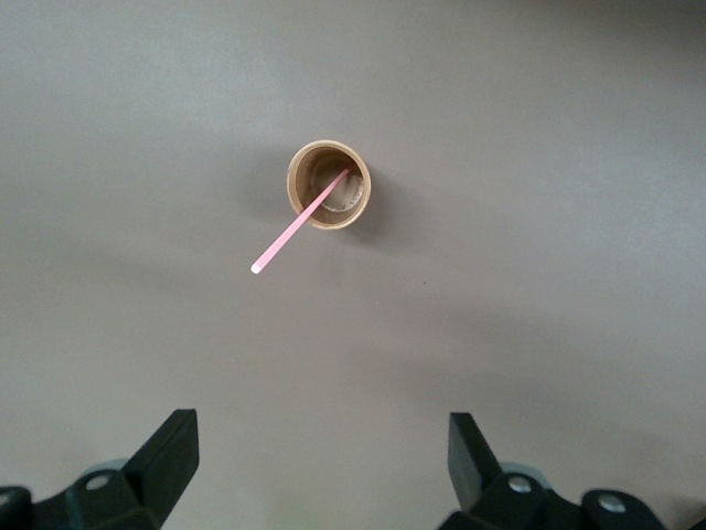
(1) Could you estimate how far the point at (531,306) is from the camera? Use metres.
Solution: 0.544
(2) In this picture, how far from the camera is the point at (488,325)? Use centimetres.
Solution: 55.1
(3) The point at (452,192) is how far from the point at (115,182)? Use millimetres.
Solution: 421
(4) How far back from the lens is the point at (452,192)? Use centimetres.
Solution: 52.0
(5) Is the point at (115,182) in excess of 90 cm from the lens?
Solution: No
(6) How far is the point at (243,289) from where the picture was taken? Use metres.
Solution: 0.554
